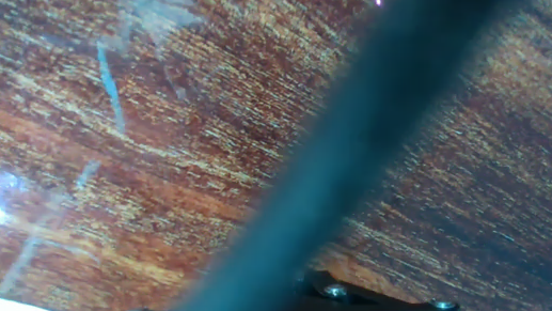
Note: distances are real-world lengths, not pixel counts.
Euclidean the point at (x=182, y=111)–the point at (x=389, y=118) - 105 mm.
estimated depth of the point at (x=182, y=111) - 232 mm.
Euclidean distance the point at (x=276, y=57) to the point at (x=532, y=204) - 179 mm.
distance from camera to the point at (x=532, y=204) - 282 mm.
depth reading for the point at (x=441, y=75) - 246 mm.
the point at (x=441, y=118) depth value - 254 mm.
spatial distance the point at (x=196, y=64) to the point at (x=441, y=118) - 130 mm.
